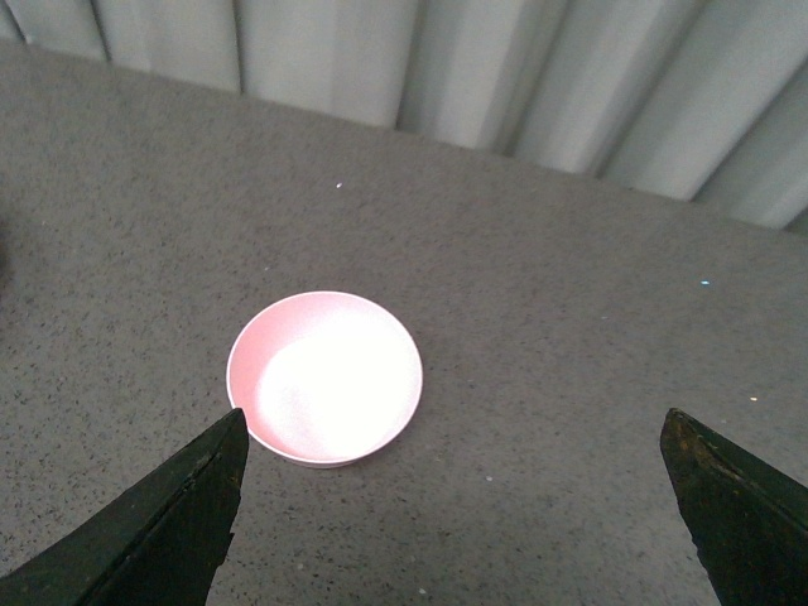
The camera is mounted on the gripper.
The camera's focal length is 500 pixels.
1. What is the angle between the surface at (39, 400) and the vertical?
About 90°.
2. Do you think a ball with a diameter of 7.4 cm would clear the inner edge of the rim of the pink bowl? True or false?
True.
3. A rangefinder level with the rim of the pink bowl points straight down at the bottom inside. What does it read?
About 4.2 cm.
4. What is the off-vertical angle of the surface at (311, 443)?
About 86°.
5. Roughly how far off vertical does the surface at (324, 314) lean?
About 21°.
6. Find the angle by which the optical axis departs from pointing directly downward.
About 38°.
